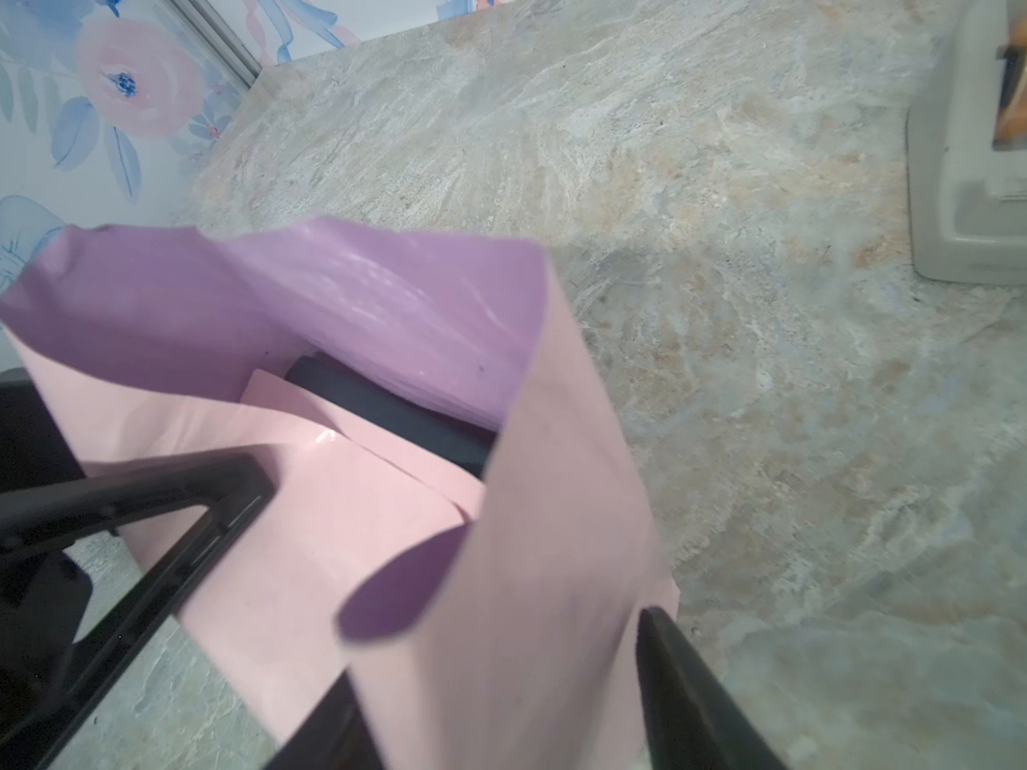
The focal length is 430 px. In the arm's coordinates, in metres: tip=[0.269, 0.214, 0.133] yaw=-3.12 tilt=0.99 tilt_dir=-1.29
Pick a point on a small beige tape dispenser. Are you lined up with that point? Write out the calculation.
Small beige tape dispenser: pixel (1016, 110)
Going straight down, the gripper lands at: (620, 624)
Error right in the image: about 0.190 m
Error up in the image: about 0.177 m
Image right, in the arm's axes = (cos(yaw), sin(yaw)) = (cos(-3.12), sin(-3.12)) = (-1.000, -0.022)
Image up, in the arm's axes = (-sin(yaw), cos(yaw)) = (0.022, -1.000)
Move = error right * image right + error up * image up = 0.190 * (-1.000, -0.022) + 0.177 * (0.022, -1.000) = (-0.186, -0.181) m
Goal = tip + move = (0.269, 0.214) + (-0.186, -0.181) = (0.083, 0.033) m
Length of the move = sqrt((-0.186)^2 + (-0.181)^2) = 0.260 m
Lined up (within 0.02 m)? 0.260 >= 0.02, so no
